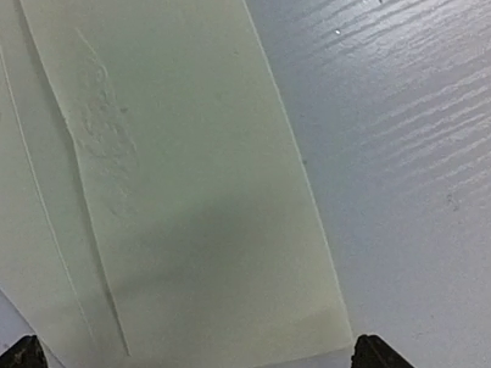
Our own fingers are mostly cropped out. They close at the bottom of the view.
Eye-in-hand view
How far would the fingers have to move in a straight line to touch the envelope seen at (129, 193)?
about 3.2 in

